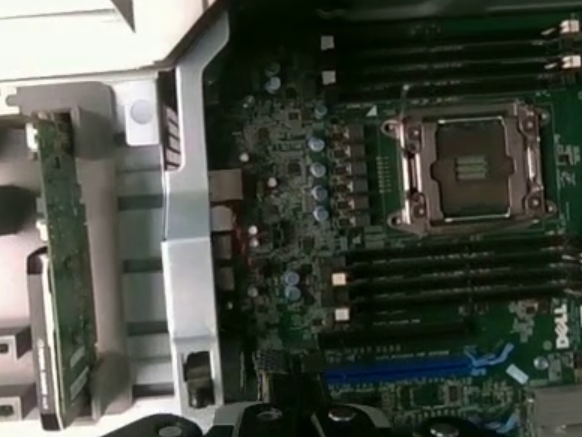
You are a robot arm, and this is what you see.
The camera is separated from the spot at pixel (291, 17) by 33.1 centimeters.
Looking at the spot at pixel (371, 271) and the spot at pixel (59, 171), the camera sits closer to the spot at pixel (59, 171).
The distance between the camera and the spot at pixel (95, 410) comes out to 33.0 centimeters.
In this image, the depth of the spot at pixel (249, 340) is roughly 35.8 centimeters.
Taking depth into account, the spot at pixel (257, 206) and the spot at pixel (95, 410) are 14.7 centimeters apart.
The distance separating the spot at pixel (291, 17) and the spot at pixel (59, 171) is roughly 15.4 centimeters.
